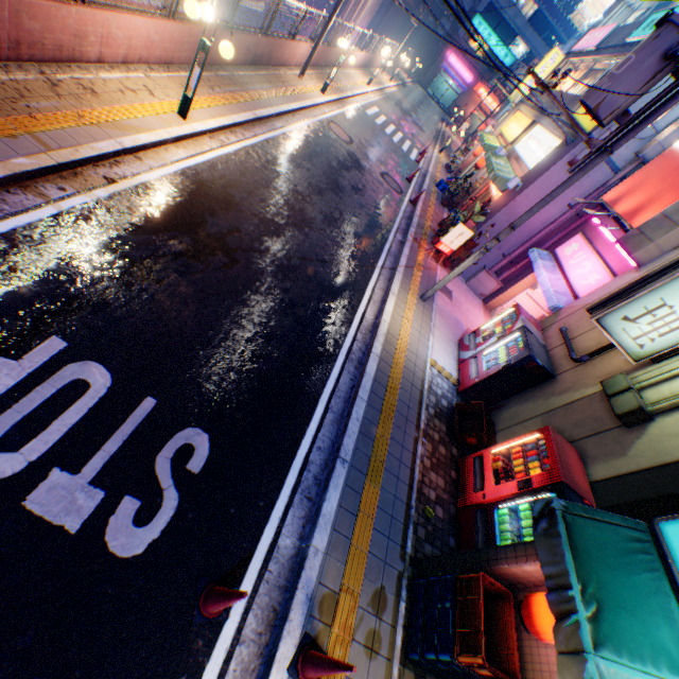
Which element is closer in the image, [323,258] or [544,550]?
[544,550]

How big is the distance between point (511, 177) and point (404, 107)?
2223 cm

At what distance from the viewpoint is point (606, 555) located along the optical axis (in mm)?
3252

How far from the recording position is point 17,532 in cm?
316

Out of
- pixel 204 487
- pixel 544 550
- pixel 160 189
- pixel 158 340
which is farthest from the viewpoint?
pixel 160 189

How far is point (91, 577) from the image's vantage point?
130 inches

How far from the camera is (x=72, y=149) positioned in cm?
559

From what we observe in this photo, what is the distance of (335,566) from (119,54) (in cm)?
1071

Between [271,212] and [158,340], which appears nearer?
[158,340]

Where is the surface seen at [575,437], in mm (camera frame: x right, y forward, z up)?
(4596, 6609, -1911)

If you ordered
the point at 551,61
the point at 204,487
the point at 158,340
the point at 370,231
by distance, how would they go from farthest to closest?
the point at 551,61
the point at 370,231
the point at 158,340
the point at 204,487

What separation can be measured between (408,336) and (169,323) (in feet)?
19.2

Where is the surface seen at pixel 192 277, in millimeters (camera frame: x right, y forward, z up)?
(-2582, 5965, 1090)

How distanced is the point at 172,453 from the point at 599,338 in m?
8.77

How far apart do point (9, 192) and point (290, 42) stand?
13.4 meters

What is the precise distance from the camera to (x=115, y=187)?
598 cm

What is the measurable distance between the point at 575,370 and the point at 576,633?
6170 mm

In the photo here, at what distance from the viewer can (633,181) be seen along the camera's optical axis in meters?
9.91

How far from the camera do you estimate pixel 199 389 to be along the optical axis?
496cm

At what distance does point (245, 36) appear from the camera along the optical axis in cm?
1073

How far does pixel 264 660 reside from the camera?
3746 mm

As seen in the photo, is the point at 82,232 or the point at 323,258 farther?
the point at 323,258

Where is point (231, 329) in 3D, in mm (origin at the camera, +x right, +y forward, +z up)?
(-1867, 5887, 175)
